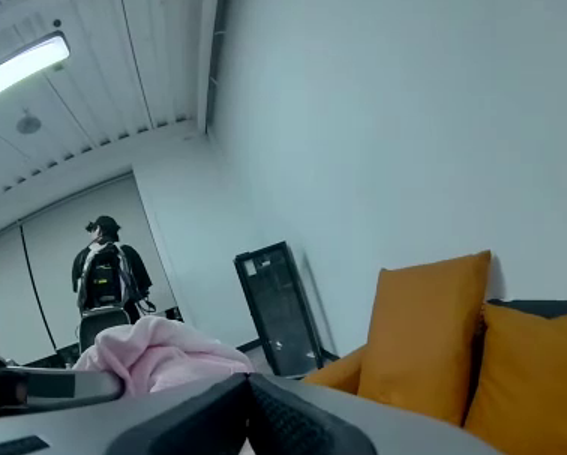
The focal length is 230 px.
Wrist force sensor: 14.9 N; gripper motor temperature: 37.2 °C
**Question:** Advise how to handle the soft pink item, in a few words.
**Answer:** Pinch a fold and lift gently.

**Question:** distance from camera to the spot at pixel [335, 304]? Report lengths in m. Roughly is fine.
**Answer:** 1.4

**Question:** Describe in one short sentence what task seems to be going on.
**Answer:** The gripper seems to be handling a pink cloth on a grey surface.

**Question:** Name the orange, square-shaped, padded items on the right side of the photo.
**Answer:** Orange cushions

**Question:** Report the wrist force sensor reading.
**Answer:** 14.9 N

